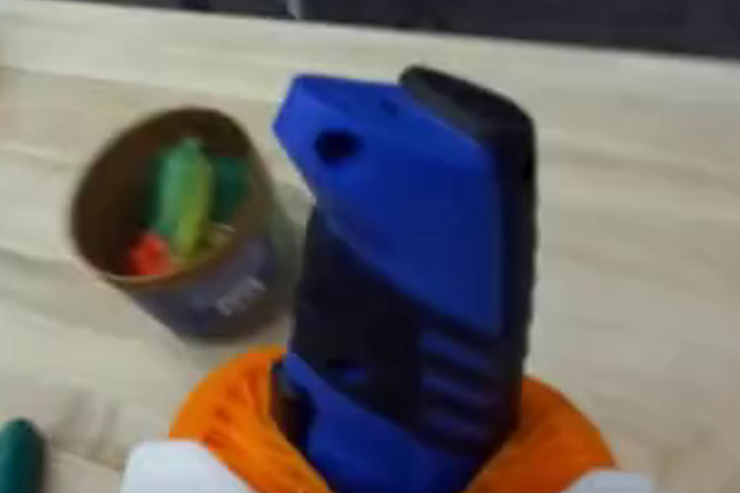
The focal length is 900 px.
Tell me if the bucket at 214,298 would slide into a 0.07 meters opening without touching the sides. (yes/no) No.
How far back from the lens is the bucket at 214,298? Looks like 23.1 inches.
